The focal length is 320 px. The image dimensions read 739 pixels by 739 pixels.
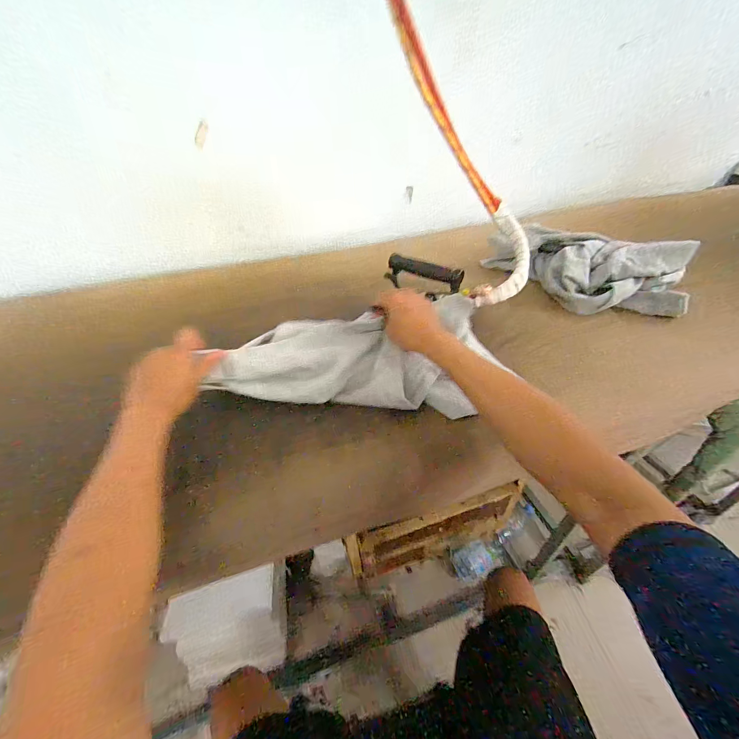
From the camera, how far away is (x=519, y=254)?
59.6 cm

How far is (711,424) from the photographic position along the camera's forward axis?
0.60 m

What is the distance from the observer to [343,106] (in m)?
0.97

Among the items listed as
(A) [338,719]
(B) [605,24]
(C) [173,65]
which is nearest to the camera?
(A) [338,719]

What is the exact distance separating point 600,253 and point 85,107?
131.2 cm

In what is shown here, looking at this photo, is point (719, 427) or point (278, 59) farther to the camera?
point (278, 59)

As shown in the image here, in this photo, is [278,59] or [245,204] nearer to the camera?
[278,59]

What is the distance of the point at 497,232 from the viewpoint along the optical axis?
77.4cm

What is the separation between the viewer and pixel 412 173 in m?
1.04

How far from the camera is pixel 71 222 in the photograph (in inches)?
37.09

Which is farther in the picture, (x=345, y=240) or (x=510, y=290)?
(x=345, y=240)

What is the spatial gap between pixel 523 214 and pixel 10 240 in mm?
1730

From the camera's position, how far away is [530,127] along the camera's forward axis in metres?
1.22

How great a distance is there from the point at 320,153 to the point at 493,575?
1290 mm

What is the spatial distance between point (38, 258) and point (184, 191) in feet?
1.46

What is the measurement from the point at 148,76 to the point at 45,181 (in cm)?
39.3

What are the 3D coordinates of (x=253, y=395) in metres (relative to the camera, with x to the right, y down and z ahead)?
(-0.175, 0.039, 0.487)

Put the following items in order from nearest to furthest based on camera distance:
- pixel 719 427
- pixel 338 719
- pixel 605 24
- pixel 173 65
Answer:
1. pixel 338 719
2. pixel 719 427
3. pixel 173 65
4. pixel 605 24

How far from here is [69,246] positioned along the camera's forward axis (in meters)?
0.96

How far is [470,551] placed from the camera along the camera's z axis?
1048 millimetres

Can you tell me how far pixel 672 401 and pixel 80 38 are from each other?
1544mm

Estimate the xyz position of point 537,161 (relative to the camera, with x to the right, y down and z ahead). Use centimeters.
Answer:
(67.3, -83.1, 129.9)

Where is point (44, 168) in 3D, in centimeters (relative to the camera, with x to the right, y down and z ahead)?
(-86.2, -53.2, 86.2)
